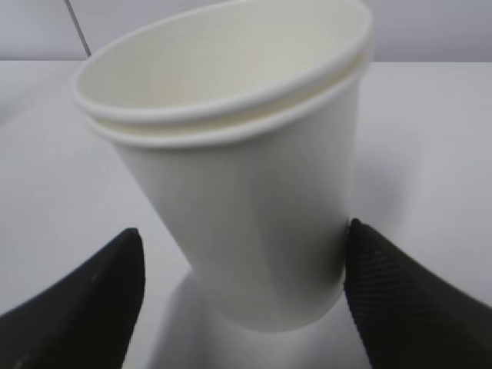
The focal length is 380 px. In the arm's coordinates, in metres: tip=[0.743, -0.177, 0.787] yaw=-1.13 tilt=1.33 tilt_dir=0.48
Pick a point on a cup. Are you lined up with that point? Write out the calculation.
Cup: at (239, 177)
Going straight down, the gripper lands at: (255, 297)
Gap right in the picture ≈ 0.006 m (as if seen from straight overhead; perspective puts the point's pixel left of the landing spot)
Gap up in the picture ≈ -0.016 m (as if seen from straight overhead; perspective puts the point's pixel above the landing spot)
Picture right, in the arm's axes = (cos(yaw), sin(yaw)) = (cos(-1.13), sin(-1.13)) = (0.427, -0.904)
Picture up, in the arm's axes = (-sin(yaw), cos(yaw)) = (0.904, 0.427)
Move = gap right * picture right + gap up * picture up = 0.006 * (0.427, -0.904) + (-0.016) * (0.904, 0.427) = (-0.012, -0.012) m
New position = tip + move = (0.743, -0.177) + (-0.012, -0.012) = (0.731, -0.189) m
Distance to move = sqrt((-0.012)^2 + (-0.012)^2) = 0.017 m
Lined up (within 0.02 m)? 0.017 < 0.02, so yes
